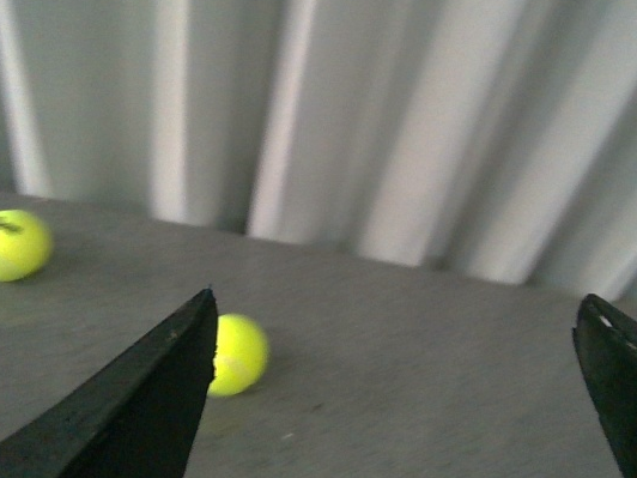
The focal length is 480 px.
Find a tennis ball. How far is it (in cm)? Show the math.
Location: (7, 241)
Edge pixels: (9, 210), (9, 280)
Apparent size = 280 - 210 = 70 px
Physical size ≈ 6.8 cm
Depth = focal length · physical size / apparent size = 480 · 6.8 / 70 = 46.6 cm
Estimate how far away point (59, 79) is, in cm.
50.2
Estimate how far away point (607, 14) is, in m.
0.491
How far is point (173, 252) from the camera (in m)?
0.571
